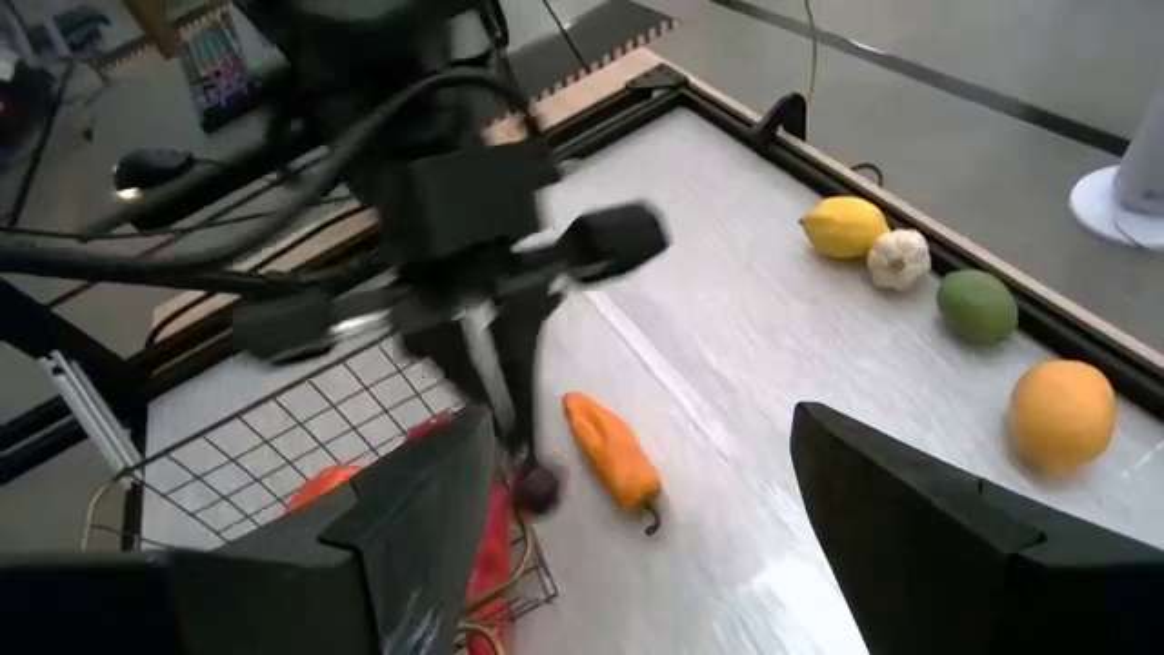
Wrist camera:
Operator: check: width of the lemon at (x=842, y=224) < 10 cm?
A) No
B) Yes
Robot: B
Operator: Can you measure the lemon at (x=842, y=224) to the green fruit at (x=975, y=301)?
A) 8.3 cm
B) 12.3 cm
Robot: B
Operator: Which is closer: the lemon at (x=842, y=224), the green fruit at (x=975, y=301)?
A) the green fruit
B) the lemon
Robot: A
